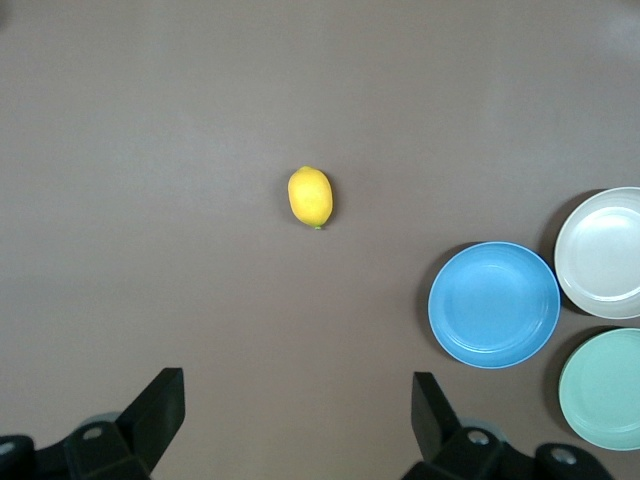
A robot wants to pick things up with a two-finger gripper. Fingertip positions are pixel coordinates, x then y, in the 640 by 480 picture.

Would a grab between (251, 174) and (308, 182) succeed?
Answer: No

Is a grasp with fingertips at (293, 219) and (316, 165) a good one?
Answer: Yes

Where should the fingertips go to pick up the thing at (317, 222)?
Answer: [[283, 199], [338, 198]]

